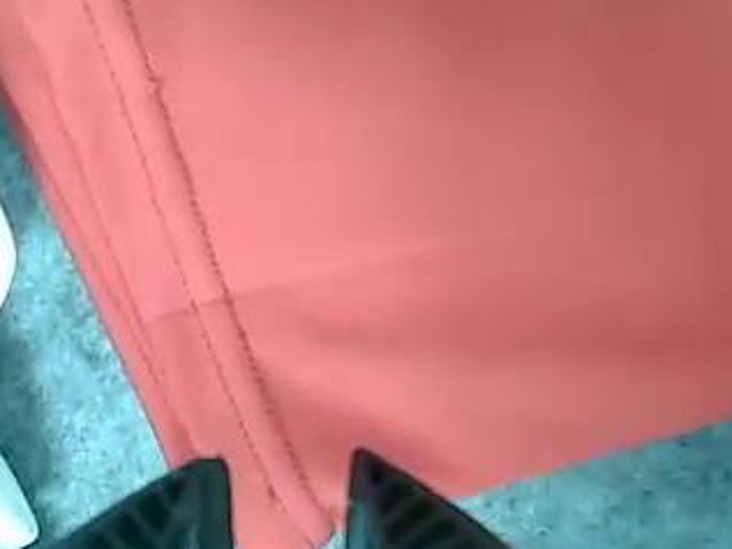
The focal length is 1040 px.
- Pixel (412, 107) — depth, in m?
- About 0.195 metres from the camera.
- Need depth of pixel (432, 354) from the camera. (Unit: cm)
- It's 20.6 centimetres away.
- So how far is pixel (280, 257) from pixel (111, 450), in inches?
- approx 2.3 inches
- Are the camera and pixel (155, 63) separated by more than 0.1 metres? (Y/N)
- Y
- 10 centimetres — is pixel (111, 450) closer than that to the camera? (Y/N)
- N
